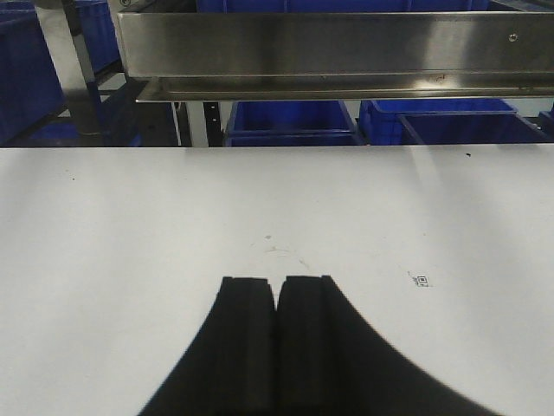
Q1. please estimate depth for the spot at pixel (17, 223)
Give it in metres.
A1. 0.474

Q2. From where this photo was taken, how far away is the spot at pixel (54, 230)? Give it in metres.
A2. 0.466

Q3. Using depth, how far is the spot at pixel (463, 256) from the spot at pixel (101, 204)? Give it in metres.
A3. 0.401

